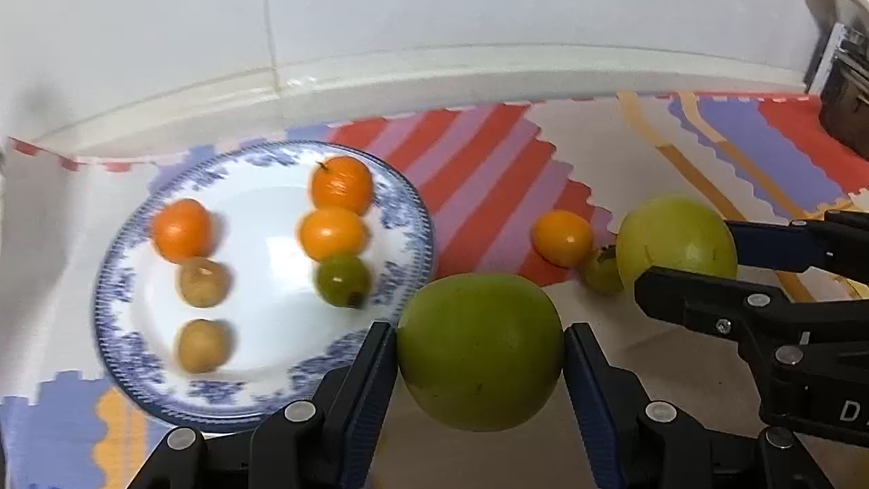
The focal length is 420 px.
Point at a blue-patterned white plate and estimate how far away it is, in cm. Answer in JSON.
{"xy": [288, 336], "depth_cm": 18.9}
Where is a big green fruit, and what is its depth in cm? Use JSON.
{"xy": [478, 339], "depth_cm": 9.9}
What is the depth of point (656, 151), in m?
0.349
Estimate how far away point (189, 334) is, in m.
0.157
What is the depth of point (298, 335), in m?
0.190
